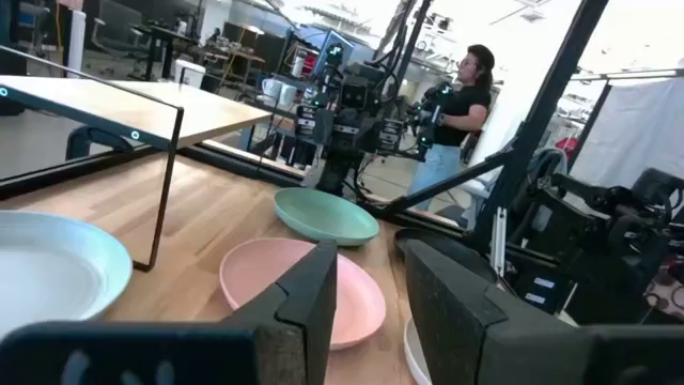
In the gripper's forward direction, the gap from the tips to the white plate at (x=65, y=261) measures 202 millimeters.
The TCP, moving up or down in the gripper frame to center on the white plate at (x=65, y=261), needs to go 124 millimeters down.
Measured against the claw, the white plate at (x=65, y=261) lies left.
